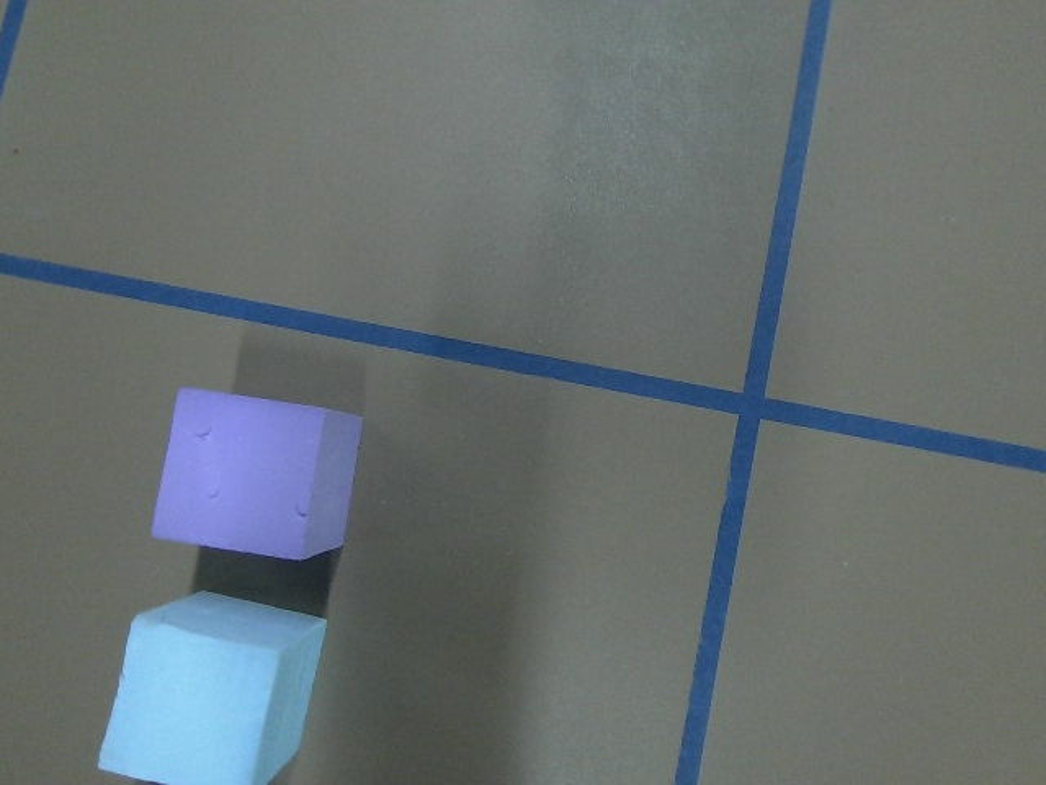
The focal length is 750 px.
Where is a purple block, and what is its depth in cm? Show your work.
Location: (259, 470)
Opposite edges: (165, 461), (350, 490)
Span in the image = sqrt((350 - 165)^2 + (490 - 461)^2) = 187 px
True span: about 8.0 cm
Depth = focal length * true span / span in the image = 750 * 8.0 / 187 = 32.1 cm
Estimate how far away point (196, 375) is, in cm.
36.6
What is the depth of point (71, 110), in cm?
38.0
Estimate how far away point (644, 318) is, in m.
0.362
